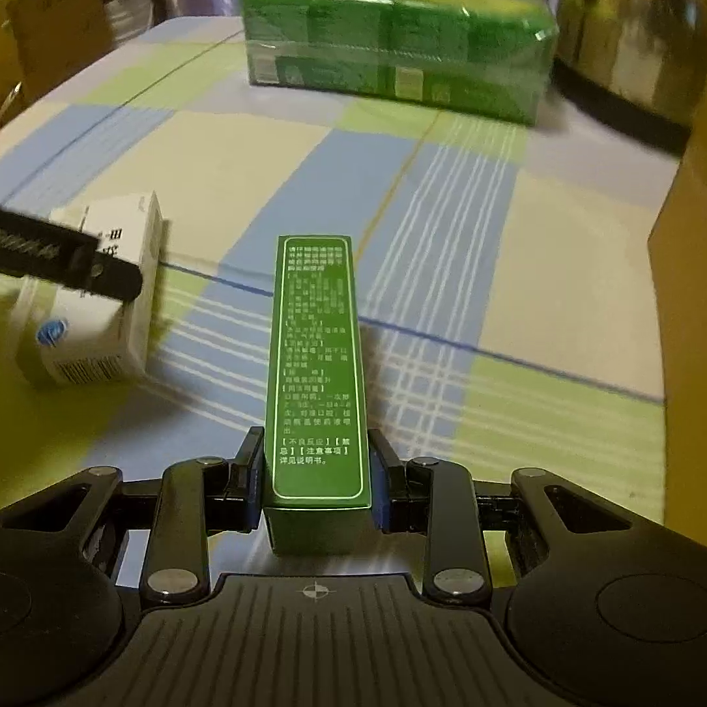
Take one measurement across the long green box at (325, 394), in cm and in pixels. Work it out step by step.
True size ≈ 2.6 cm
Endpoints: (267, 396), (363, 393)
Apparent size = √((363 − 267)² + (396 − 393)²) = 96 px
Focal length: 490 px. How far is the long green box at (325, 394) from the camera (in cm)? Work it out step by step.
Depth = focal length × true size ÷ apparent size = 490 × 2.6 ÷ 96 = 13.3 cm
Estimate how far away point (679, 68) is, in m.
0.30
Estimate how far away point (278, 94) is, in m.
0.40
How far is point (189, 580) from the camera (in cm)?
5.7
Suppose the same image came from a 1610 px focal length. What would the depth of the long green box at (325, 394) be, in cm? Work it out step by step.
Depth = focal length × true size ÷ apparent size = 1610 × 2.6 ÷ 96 = 43.6 cm
